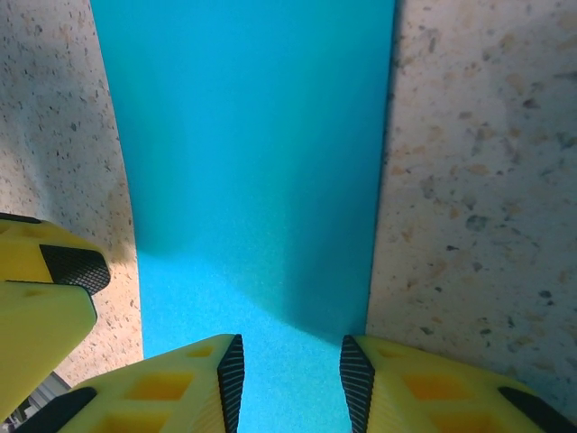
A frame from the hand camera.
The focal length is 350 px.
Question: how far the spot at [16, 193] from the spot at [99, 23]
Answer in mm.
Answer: About 138 millimetres, straight-line.

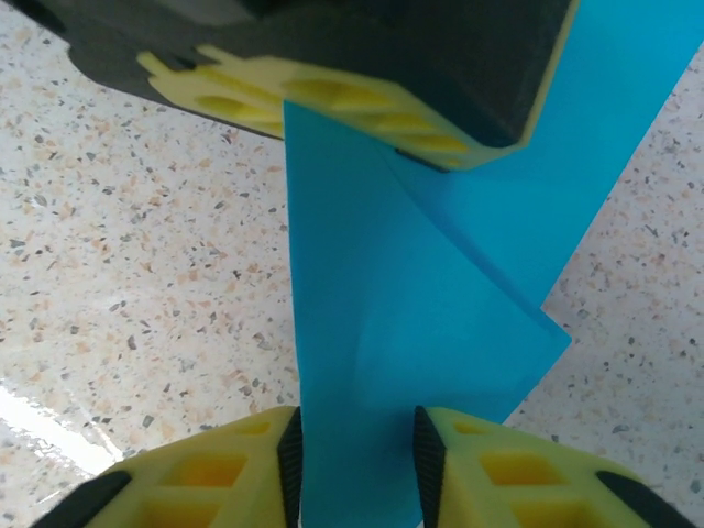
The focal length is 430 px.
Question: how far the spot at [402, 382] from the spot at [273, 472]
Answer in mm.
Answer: About 52 millimetres, straight-line.

